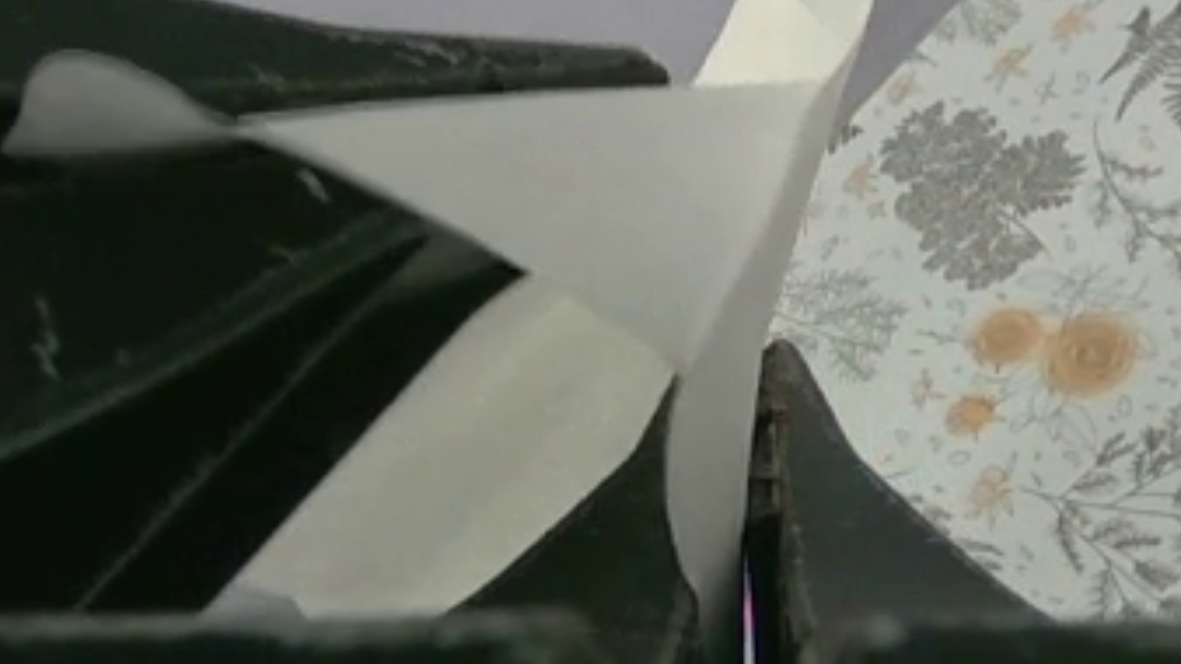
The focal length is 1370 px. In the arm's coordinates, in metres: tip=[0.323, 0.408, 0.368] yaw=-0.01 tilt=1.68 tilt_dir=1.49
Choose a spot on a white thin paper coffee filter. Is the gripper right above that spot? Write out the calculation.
White thin paper coffee filter: at (648, 207)
Where the gripper would land: below the picture
Offset right in the picture ~ 0.008 m
Offset up in the picture ~ -0.007 m (measured in the arm's xy plane; from this camera angle, the point appears above the landing spot)
Picture right, in the arm's axes = (cos(yaw), sin(yaw)) = (cos(-0.01), sin(-0.01)) = (1.000, -0.010)
Picture up, in the arm's axes = (-sin(yaw), cos(yaw)) = (0.010, 1.000)
Move = offset right * picture right + offset up * picture up = 0.008 * (1.000, -0.010) + (-0.007) * (0.010, 1.000) = (0.008, -0.007) m
New position = tip + move = (0.323, 0.408) + (0.008, -0.007) = (0.331, 0.401) m
Distance to move = sqrt(0.008**2 + (-0.007)**2) = 0.011 m
Lined up (within 0.02 m)? 0.011 < 0.02, so yes
